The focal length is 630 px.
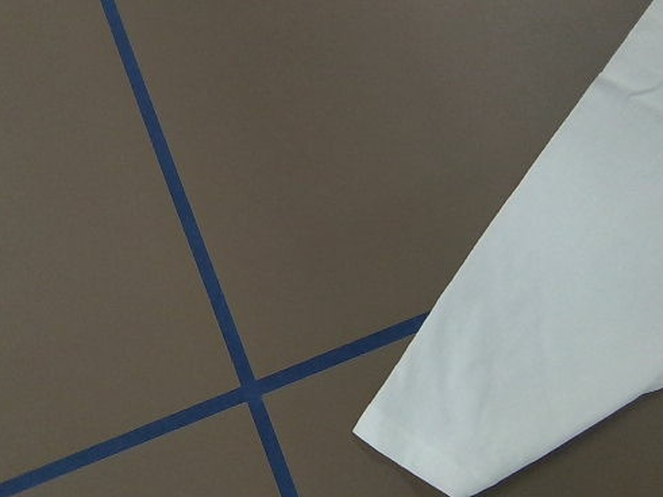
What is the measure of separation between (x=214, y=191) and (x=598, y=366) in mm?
279

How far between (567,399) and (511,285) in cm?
7.9

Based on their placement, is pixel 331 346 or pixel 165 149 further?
pixel 165 149

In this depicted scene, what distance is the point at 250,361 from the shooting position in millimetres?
410

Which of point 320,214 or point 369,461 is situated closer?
point 369,461

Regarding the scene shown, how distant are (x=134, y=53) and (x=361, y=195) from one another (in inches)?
7.93

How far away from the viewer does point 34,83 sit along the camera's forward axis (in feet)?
1.505

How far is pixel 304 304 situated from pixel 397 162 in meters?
0.119

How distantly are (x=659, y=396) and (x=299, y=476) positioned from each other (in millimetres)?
233

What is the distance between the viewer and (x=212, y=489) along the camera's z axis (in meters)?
0.391

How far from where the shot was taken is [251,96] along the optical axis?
456 millimetres

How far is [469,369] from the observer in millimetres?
409

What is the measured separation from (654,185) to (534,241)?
91 millimetres

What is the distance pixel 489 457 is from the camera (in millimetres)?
393

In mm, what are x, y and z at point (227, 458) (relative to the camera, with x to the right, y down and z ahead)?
(-66, 134, 395)

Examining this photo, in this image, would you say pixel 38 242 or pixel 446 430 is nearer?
pixel 446 430

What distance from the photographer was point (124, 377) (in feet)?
1.335

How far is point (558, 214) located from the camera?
434 mm

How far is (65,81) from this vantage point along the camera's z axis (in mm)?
459

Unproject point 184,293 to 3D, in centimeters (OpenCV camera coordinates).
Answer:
(-10.0, 3.1, 42.1)

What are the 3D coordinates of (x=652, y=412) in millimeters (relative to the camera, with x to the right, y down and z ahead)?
(202, 103, 404)
